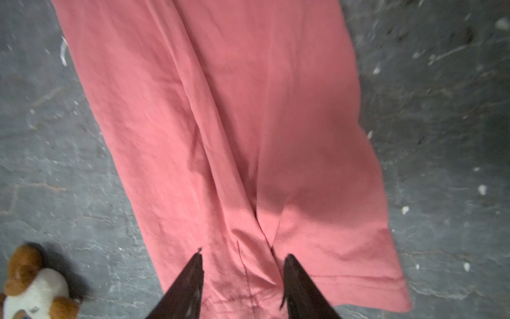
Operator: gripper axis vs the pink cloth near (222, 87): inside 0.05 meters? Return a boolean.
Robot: False
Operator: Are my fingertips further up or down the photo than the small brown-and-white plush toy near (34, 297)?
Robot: Up.
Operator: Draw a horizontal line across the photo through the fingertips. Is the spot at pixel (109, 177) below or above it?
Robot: Above.
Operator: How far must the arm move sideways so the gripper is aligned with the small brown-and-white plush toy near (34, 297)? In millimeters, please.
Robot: Left 217 millimeters.
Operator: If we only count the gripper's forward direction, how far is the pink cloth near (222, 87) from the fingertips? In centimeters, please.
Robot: 9.4 centimeters.
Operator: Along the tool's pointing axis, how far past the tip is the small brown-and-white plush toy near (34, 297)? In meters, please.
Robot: 0.046 meters.
